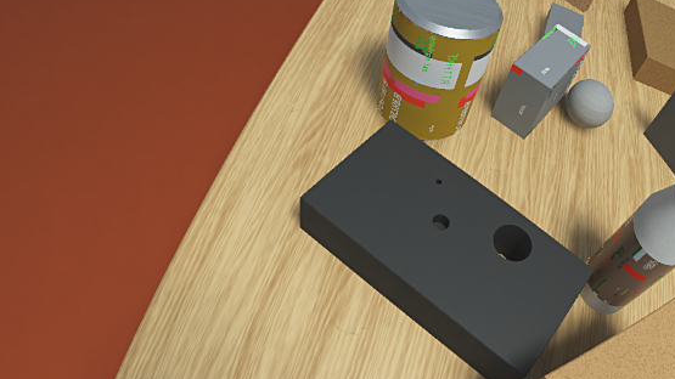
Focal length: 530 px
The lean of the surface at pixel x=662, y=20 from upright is 90°.
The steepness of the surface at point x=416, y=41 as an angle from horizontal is 90°.
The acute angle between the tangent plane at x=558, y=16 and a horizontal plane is 0°.
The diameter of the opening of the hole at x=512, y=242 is 3 cm.
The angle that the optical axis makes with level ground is 56°.
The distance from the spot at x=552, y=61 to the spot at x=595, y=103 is 6 cm.
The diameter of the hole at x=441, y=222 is 1 cm.
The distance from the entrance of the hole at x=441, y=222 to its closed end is 1 cm.
